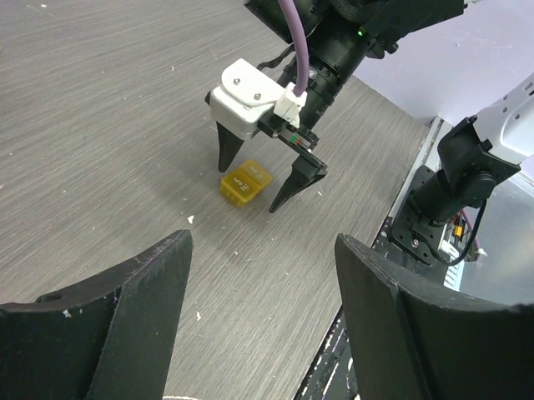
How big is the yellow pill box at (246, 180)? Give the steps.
Actual size ≈ 6.0 cm
Endpoints: (226, 197), (262, 167)
Size in the image = √((262 - 226)² + (197 - 167)²) = 47 px
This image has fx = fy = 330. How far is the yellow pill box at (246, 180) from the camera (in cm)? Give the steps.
Distance = focal length × actual size / size in the image = 330 × 6.0 / 47 = 42.1 cm
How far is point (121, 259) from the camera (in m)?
0.31
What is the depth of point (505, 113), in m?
0.36
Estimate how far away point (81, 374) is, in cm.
6.5
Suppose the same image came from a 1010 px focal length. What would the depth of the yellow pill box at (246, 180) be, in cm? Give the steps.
Distance = focal length × actual size / size in the image = 1010 × 6.0 / 47 = 128.9 cm
